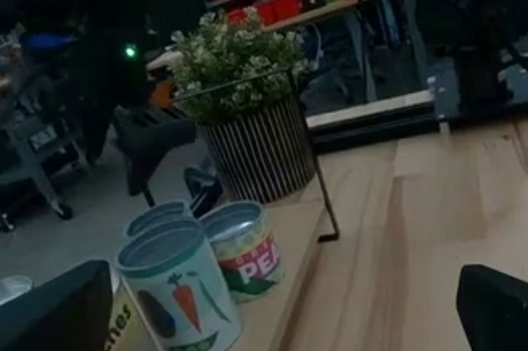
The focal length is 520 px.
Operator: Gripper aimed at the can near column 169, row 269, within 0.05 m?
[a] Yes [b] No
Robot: [b] No
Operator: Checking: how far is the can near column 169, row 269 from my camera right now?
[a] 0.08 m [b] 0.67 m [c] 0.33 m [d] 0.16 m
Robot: [c] 0.33 m
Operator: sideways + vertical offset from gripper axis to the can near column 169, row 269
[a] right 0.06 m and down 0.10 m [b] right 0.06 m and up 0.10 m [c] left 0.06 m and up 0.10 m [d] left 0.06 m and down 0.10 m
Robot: [d] left 0.06 m and down 0.10 m
